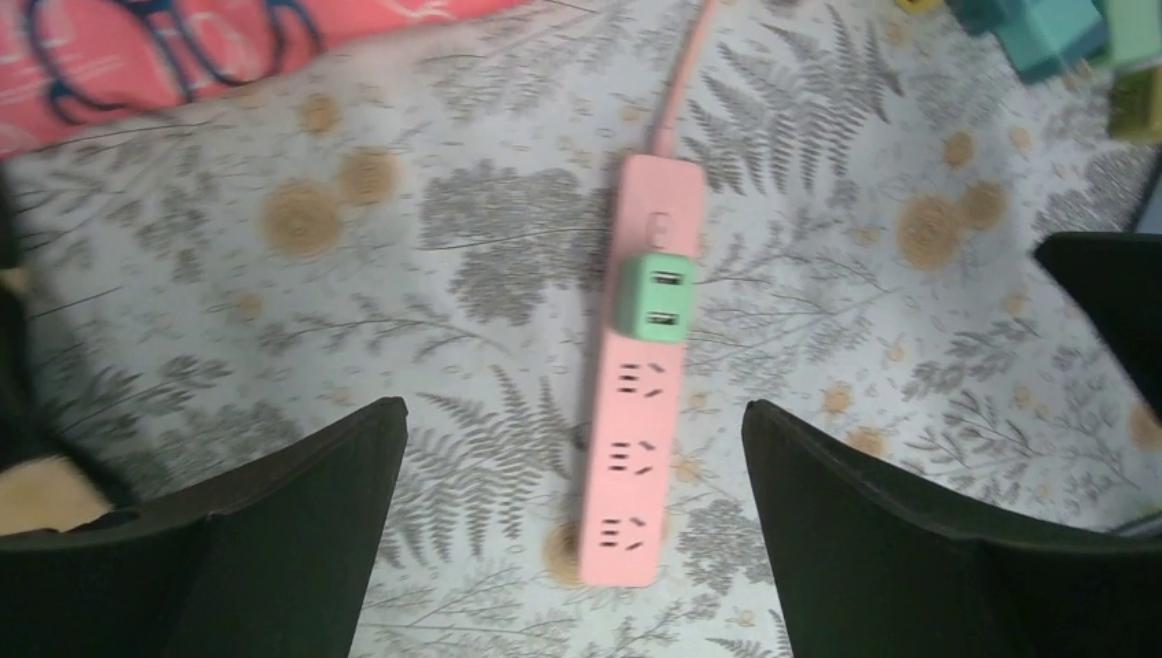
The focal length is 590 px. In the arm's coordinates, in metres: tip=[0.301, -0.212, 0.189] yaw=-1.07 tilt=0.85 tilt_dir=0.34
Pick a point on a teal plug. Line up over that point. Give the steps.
Teal plug: at (655, 281)
Where the gripper would land: (521, 356)
Gap right in the picture ~ 0.054 m
Gap up in the picture ~ 0.038 m
Picture right, in the arm's axes = (cos(yaw), sin(yaw)) = (cos(-1.07), sin(-1.07)) = (0.480, -0.877)
Picture up, in the arm's axes = (-sin(yaw), cos(yaw)) = (0.877, 0.480)
Move = gap right * picture right + gap up * picture up = 0.054 * (0.480, -0.877) + 0.038 * (0.877, 0.480) = (0.059, -0.029) m
Goal = tip + move = (0.301, -0.212) + (0.059, -0.029) = (0.360, -0.241) m
Distance to move = sqrt(0.059**2 + (-0.029)**2) = 0.066 m
Lined up to begin with (within 0.02 m)? 0.066 >= 0.02, so no
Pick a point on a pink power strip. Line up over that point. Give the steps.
Pink power strip: at (663, 184)
Where the gripper would land: (521, 356)
Gap right in the picture ~ 0.071 m
Gap up in the picture ~ 0.091 m
Picture right, in the arm's axes = (cos(yaw), sin(yaw)) = (cos(-1.07), sin(-1.07)) = (0.480, -0.877)
Picture up, in the arm's axes = (-sin(yaw), cos(yaw)) = (0.877, 0.480)
Move = gap right * picture right + gap up * picture up = 0.071 * (0.480, -0.877) + 0.091 * (0.877, 0.480) = (0.114, -0.019) m
Goal = tip + move = (0.301, -0.212) + (0.114, -0.019) = (0.415, -0.231) m
Distance to move = sqrt(0.114**2 + (-0.019)**2) = 0.116 m
Lined up to begin with (within 0.02 m)? 0.116 >= 0.02, so no
